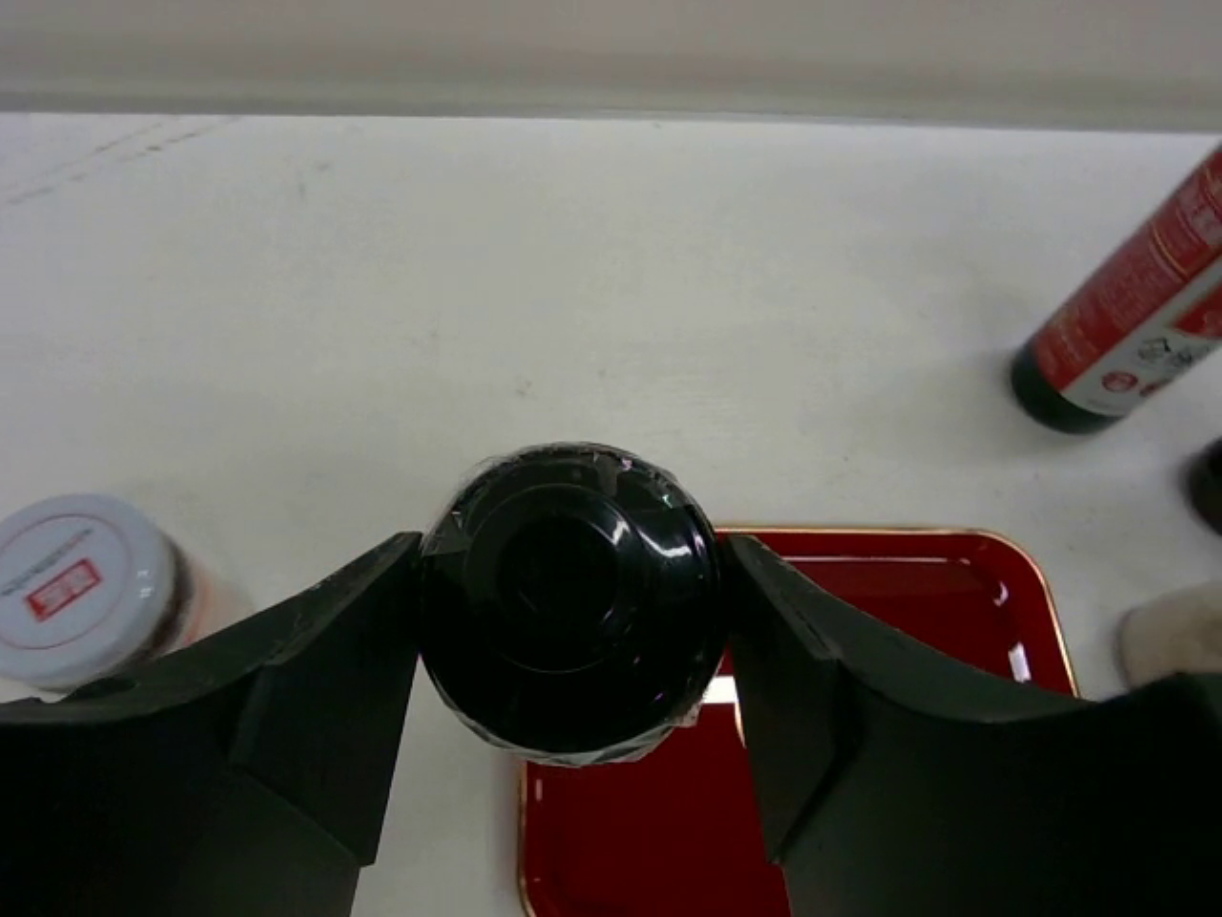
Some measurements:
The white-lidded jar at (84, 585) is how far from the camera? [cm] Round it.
23 centimeters
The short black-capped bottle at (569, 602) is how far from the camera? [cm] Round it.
12 centimeters
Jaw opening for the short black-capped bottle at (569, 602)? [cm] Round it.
5 centimeters
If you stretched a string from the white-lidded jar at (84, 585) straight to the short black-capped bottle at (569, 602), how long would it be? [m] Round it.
0.19 meters
